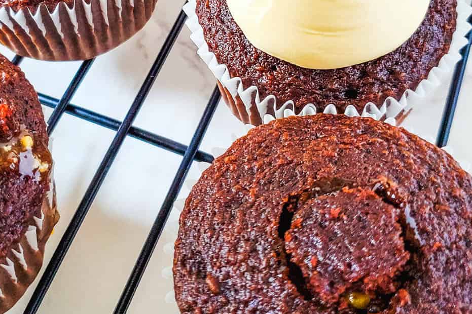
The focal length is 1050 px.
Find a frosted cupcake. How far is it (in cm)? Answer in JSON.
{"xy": [324, 17], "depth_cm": 24.4}
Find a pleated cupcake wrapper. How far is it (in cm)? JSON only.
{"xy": [276, 107], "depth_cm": 26.4}
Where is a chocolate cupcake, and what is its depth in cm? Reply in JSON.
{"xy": [344, 280], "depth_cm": 22.0}
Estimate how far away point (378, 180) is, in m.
0.229
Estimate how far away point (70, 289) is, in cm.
28.2
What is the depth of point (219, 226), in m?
0.234
